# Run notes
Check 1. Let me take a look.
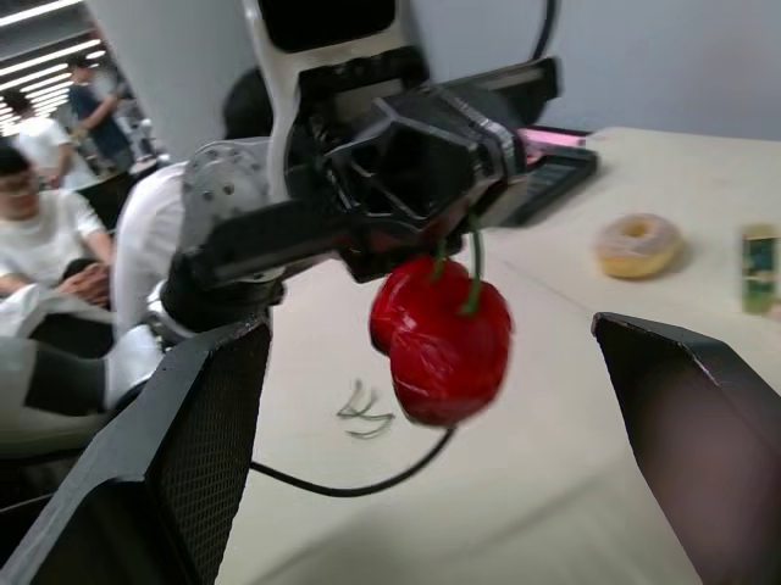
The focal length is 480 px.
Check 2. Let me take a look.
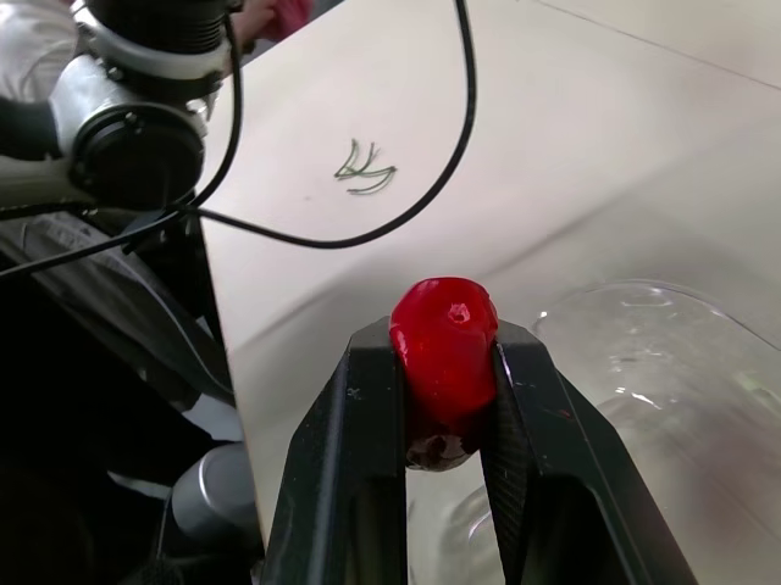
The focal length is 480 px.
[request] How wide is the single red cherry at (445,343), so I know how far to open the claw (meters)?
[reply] 0.013
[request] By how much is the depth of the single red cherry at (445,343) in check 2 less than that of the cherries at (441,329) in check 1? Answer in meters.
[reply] 0.020
